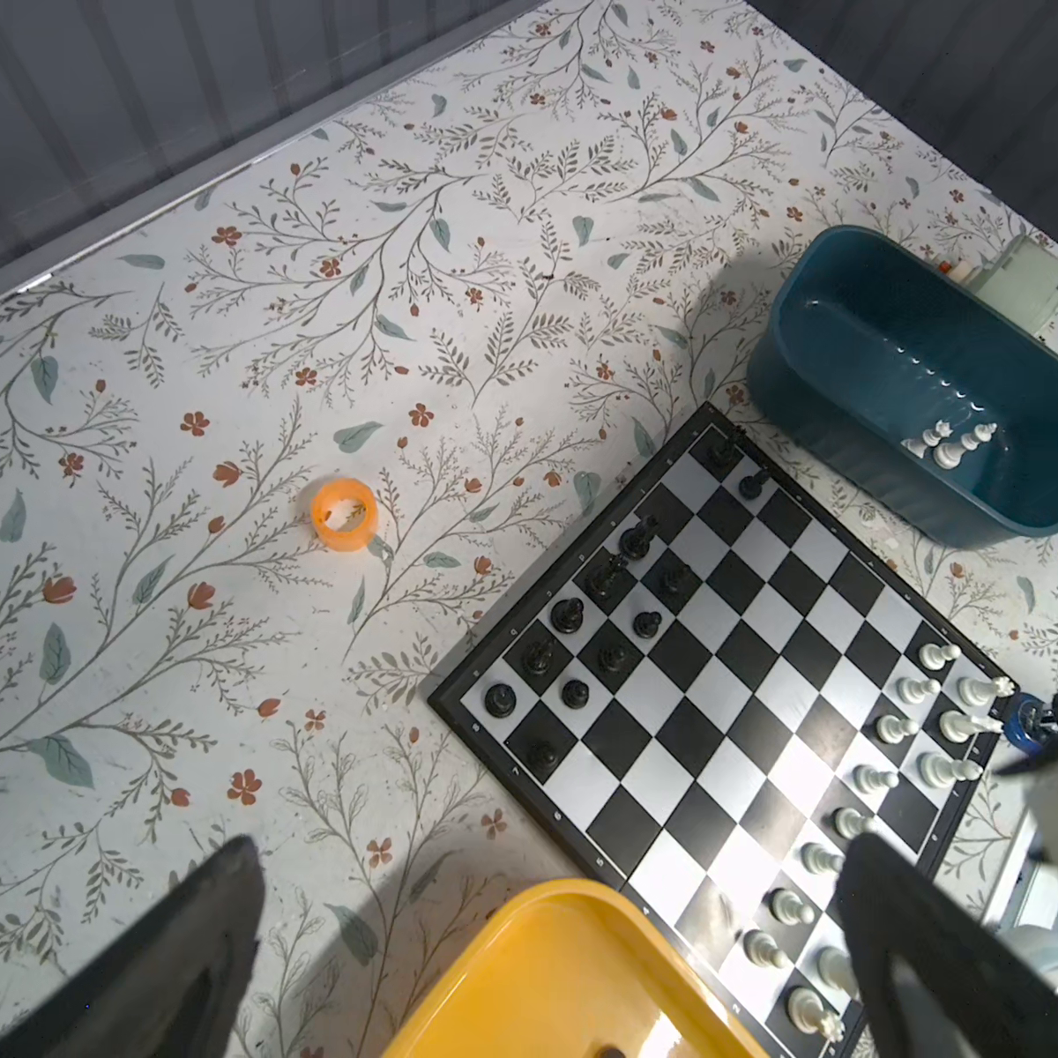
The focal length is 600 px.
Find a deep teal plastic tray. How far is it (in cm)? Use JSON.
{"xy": [881, 354], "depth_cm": 50.4}
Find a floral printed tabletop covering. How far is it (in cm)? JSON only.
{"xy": [52, 666], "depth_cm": 32.2}
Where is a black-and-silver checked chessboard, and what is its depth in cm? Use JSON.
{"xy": [687, 780], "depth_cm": 34.5}
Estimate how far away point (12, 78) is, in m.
0.360
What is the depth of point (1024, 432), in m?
0.482
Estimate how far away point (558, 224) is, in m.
0.495
